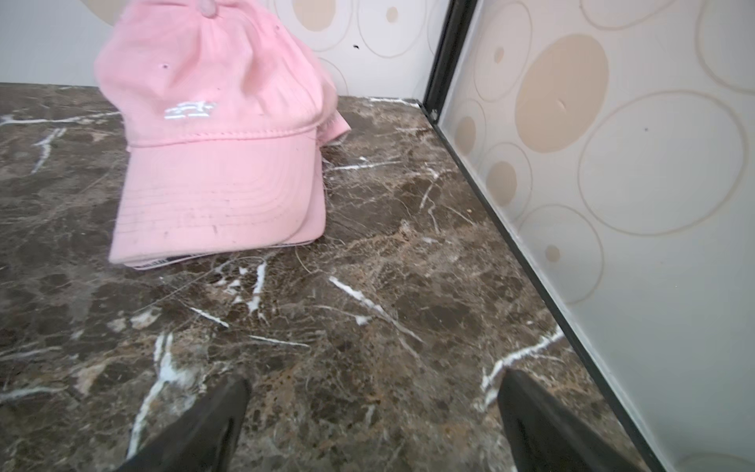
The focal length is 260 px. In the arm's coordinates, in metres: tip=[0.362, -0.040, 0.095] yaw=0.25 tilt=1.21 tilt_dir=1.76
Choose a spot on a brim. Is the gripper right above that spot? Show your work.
Brim: at (221, 195)
Where the gripper would land: (356, 427)
Error right in the image ≈ -0.099 m
Error up in the image ≈ 0.103 m
Image right, in the arm's axes = (cos(yaw), sin(yaw)) = (cos(0.25), sin(0.25)) = (0.969, 0.247)
Image up, in the arm's axes = (-sin(yaw), cos(yaw)) = (-0.247, 0.969)
Move = error right × image right + error up × image up = -0.099 × (0.969, 0.247) + 0.103 × (-0.247, 0.969) = (-0.121, 0.075) m
Goal = tip + move = (0.362, -0.040) + (-0.121, 0.075) = (0.241, 0.035) m
Distance to move = √((-0.121)² + 0.075²) = 0.142 m
Lined up (within 0.02 m)? 0.142 ≥ 0.02, so no
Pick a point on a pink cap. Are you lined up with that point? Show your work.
Pink cap: at (221, 92)
Where the gripper would land: (356, 427)
Error right in the image ≈ -0.118 m
Error up in the image ≈ 0.174 m
Image right, in the arm's axes = (cos(yaw), sin(yaw)) = (cos(0.25), sin(0.25)) = (0.969, 0.247)
Image up, in the arm's axes = (-sin(yaw), cos(yaw)) = (-0.247, 0.969)
Move = error right × image right + error up × image up = -0.118 × (0.969, 0.247) + 0.174 × (-0.247, 0.969) = (-0.157, 0.139) m
Goal = tip + move = (0.362, -0.040) + (-0.157, 0.139) = (0.205, 0.099) m
Distance to move = √((-0.157)² + 0.139²) = 0.210 m
Lined up (within 0.02 m)? 0.210 ≥ 0.02, so no
